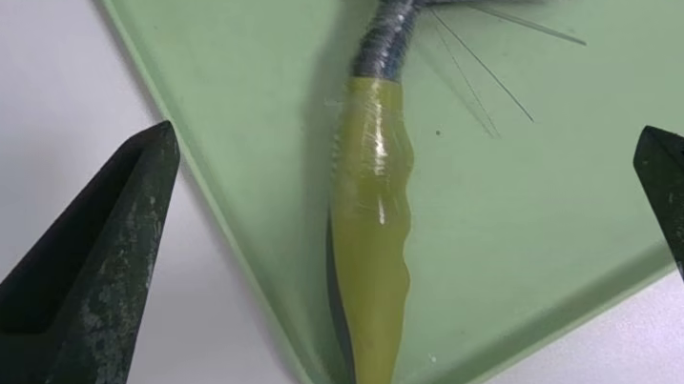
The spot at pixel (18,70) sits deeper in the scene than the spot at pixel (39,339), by seventeen centimetres.
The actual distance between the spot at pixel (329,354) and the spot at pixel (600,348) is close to ten centimetres.
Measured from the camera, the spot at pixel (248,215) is twenty-four centimetres away.
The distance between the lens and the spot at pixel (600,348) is twenty-three centimetres.
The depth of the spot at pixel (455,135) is twenty-four centimetres.
